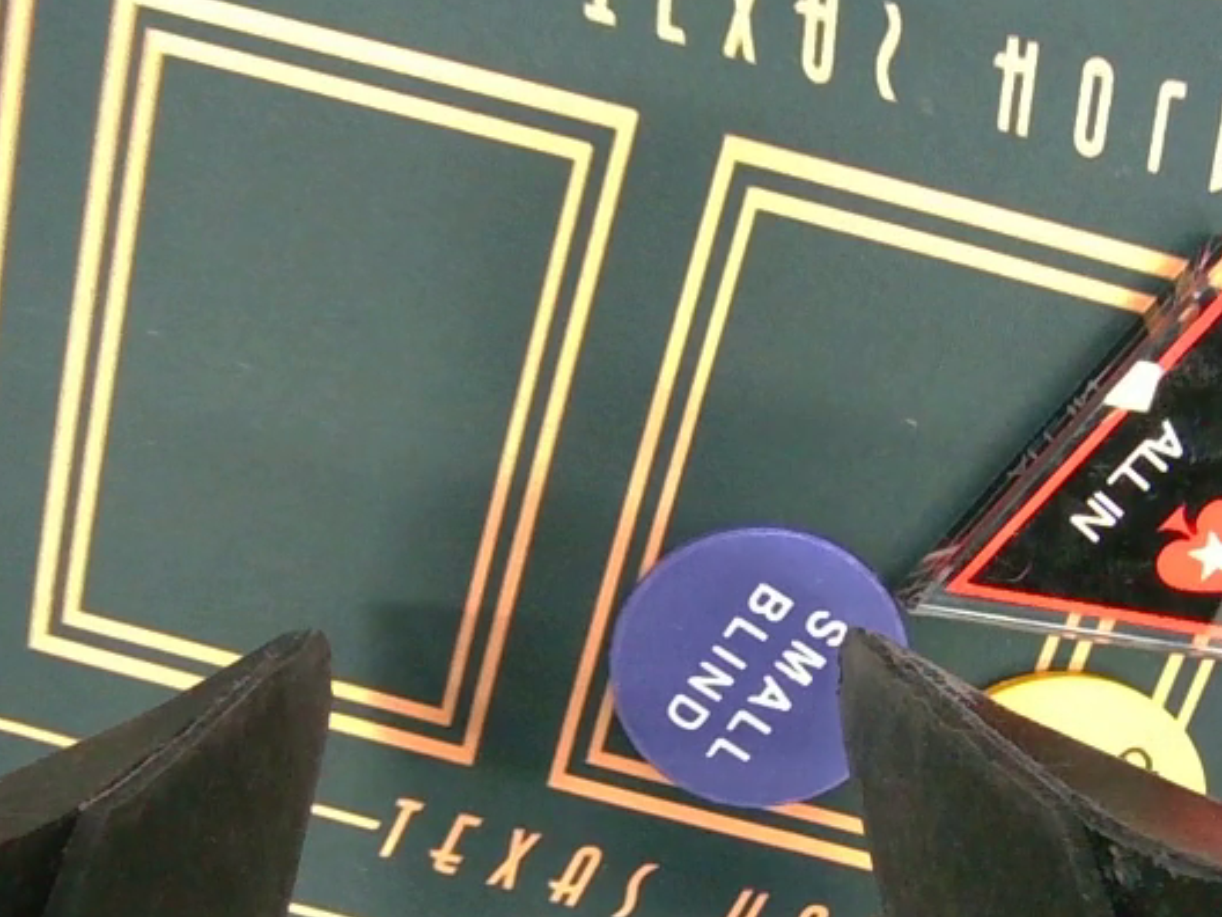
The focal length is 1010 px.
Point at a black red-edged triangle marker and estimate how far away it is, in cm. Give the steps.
Pixel: (1146, 540)
Edges: (1129, 642), (1181, 277)
Size in the image = √((1181 - 1129)² + (642 - 277)²) = 369 px
Actual size ≈ 5.4 cm
Depth = focal length · actual size / size in the image = 1010 · 5.4 / 369 = 14.8 cm
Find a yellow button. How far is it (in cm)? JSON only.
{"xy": [1086, 705], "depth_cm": 16.1}
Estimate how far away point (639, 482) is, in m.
0.16
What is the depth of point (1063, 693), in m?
0.16
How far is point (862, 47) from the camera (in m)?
0.14
